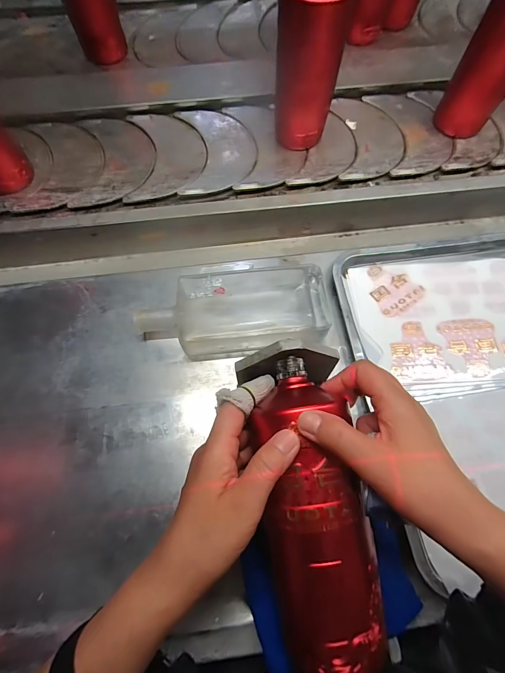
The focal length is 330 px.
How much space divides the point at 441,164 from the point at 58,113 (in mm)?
613

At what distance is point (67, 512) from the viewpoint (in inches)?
13.47

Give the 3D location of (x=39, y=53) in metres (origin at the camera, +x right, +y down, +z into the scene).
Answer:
(-0.399, -0.530, 0.622)

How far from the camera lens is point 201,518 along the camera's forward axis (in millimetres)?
212

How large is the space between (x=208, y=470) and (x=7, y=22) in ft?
3.112

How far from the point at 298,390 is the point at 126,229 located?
354 millimetres

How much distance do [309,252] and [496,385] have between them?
0.967 ft

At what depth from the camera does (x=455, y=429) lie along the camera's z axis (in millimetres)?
370

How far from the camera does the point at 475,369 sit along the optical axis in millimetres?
400

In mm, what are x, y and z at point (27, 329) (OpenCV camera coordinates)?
(-292, -9, 431)

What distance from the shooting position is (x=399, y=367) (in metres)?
0.396

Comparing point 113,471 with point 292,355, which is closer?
point 292,355

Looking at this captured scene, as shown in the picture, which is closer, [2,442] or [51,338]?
[2,442]

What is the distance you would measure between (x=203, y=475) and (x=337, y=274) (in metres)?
0.307

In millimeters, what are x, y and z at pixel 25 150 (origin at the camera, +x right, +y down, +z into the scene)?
(-342, -282, 502)

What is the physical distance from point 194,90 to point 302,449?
617 millimetres

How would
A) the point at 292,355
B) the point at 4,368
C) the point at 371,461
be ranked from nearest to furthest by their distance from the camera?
1. the point at 371,461
2. the point at 292,355
3. the point at 4,368

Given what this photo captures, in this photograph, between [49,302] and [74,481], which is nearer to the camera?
[74,481]

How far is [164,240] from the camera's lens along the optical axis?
500mm

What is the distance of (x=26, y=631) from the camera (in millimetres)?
303

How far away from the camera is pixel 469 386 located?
1.274ft

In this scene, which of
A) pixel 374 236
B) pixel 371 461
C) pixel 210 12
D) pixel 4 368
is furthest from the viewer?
pixel 210 12

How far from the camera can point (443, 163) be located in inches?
19.48
